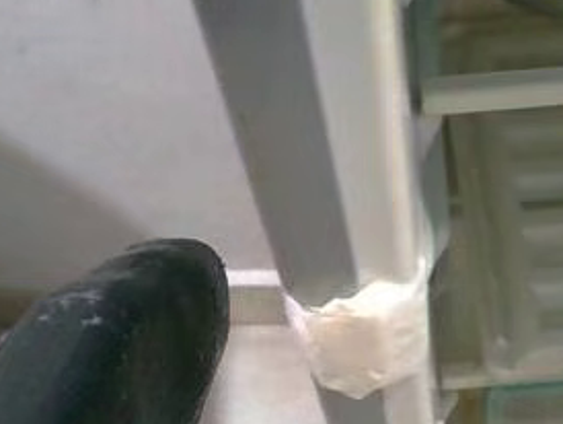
Question: Is the spot at (111, 328) at less than 20 centimeters from the camera?
Answer: yes

Question: What distance is there between the spot at (111, 328) and the spot at (259, 13), in cm? No need to be exact.
Answer: 8 centimeters

Question: Between the spot at (237, 394) and the spot at (475, 371), which is nearer the lens?
Answer: the spot at (475, 371)

Question: Looking at this photo, is the spot at (348, 46) or the spot at (342, 252) farther from where the picture was taken?
Answer: the spot at (342, 252)

Question: Give the depth of the spot at (259, 13) relative to the camera. I need it in cm. No need to be exact.
Answer: 14 centimeters

Question: Compute the depth of the spot at (377, 91) in camera coordinates. I need it in cm. No need to be exact.
Answer: 16 centimeters

